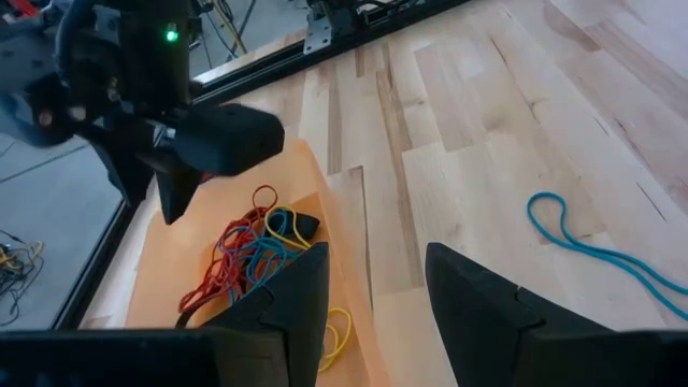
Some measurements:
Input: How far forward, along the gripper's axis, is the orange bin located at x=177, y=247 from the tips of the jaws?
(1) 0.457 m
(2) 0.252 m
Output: (2) 0.252 m
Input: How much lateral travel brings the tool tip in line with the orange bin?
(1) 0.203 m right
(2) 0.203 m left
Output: (2) 0.203 m left
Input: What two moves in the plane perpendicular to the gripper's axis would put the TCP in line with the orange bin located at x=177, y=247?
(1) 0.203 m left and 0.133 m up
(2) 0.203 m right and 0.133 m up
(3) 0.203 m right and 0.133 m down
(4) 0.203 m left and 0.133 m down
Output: (4) 0.203 m left and 0.133 m down
